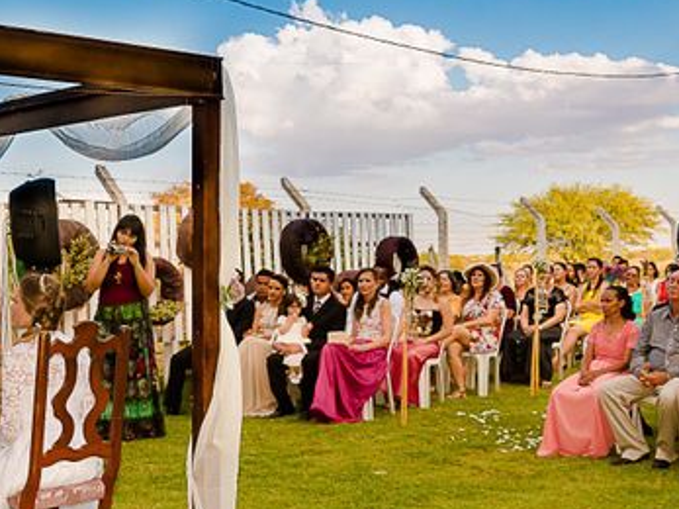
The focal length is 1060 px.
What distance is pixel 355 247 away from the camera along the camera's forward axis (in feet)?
47.3

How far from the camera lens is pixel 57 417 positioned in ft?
15.1

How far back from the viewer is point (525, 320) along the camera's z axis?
12260 millimetres

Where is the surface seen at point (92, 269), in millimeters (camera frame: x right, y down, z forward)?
(-1942, 115, 8284)

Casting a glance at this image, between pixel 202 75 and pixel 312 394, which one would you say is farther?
pixel 312 394

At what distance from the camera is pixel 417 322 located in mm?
10853

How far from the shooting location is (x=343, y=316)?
32.2 ft

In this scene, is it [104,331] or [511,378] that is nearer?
[104,331]

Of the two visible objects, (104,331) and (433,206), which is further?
(433,206)

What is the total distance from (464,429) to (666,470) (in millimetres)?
2020

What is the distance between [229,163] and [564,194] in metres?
44.3

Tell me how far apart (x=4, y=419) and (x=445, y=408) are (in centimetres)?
585

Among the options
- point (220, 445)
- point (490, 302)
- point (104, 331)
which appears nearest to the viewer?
point (220, 445)

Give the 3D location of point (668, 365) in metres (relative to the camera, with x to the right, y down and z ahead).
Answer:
(2.25, 0.76, 7.42)

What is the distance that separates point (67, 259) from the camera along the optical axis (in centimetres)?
919

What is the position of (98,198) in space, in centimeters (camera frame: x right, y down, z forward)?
(-241, -56, 1054)

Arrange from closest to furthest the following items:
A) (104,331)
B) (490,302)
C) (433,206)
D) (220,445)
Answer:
(220,445)
(104,331)
(490,302)
(433,206)

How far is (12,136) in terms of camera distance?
20.6 feet

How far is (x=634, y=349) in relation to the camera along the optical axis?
7736mm

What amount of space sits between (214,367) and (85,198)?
6.25m

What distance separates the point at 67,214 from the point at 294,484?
4.59 m

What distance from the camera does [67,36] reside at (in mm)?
4055

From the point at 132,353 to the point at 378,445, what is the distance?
2.07 meters
